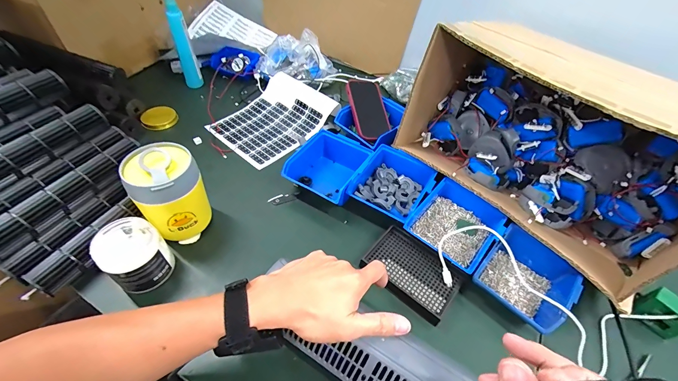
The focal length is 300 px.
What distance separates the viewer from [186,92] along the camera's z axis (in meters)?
0.767

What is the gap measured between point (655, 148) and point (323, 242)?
535 millimetres

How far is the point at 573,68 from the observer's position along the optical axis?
45.1 centimetres

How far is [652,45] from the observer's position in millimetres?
728

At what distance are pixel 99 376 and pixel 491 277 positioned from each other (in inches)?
18.87

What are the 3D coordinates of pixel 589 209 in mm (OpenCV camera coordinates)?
(417, 31, 504)

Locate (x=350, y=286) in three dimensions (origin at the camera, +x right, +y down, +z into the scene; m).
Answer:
(0.012, 0.103, 0.323)

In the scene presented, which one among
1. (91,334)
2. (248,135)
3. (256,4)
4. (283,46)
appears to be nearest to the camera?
(91,334)

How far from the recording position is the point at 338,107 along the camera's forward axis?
2.246 ft

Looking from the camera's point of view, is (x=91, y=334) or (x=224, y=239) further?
(x=224, y=239)

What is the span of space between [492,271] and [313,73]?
63.4cm

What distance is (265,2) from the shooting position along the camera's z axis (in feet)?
3.035

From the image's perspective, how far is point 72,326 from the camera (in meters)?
0.267

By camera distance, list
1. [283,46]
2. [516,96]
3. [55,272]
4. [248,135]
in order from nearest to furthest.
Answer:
[55,272] < [516,96] < [248,135] < [283,46]

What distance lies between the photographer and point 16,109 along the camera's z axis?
1.489ft

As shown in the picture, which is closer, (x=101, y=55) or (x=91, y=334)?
(x=91, y=334)

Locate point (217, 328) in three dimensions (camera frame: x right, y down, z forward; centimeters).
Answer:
(-11.1, 12.7, 27.7)

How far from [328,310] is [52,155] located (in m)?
0.494

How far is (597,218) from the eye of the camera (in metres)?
0.509

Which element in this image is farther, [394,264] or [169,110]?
[169,110]

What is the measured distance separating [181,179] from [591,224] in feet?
2.136

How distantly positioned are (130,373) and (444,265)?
1.265ft

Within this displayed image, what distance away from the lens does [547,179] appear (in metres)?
0.515
